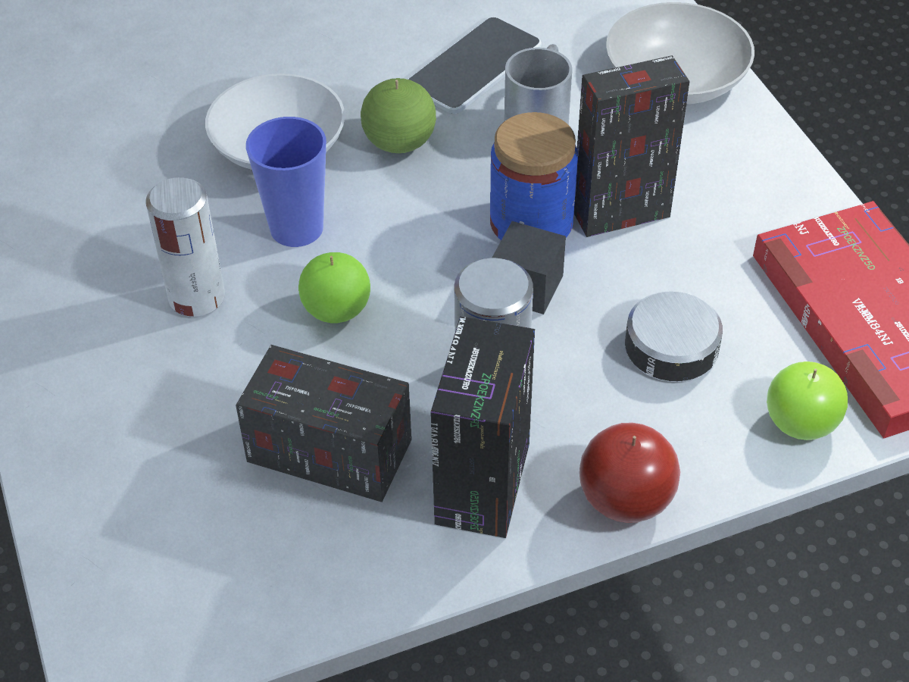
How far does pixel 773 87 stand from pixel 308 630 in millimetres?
1723

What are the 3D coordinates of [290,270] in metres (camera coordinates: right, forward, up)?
(-0.157, 1.400, 0.067)

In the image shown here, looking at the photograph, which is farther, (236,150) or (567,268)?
(236,150)

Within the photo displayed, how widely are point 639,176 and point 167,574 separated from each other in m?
0.571

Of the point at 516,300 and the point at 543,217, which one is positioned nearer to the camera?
the point at 516,300

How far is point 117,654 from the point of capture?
1.134 metres

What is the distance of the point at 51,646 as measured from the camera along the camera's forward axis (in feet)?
3.735

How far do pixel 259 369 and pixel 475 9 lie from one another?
63.1cm

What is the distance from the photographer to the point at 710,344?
128.9cm

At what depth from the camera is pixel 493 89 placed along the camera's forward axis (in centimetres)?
157.3

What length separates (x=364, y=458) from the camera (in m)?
1.184

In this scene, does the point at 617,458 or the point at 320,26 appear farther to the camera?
the point at 320,26

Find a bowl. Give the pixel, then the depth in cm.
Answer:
(269, 104), 154.0 cm

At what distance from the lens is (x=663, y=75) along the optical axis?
1.317 meters

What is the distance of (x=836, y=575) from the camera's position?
6.325ft

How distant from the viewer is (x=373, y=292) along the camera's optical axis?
4.528ft

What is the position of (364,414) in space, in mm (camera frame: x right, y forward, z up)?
(-73, 1184, -59)

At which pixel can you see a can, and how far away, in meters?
(185, 246), 1.288 meters

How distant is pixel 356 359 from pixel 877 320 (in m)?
0.470
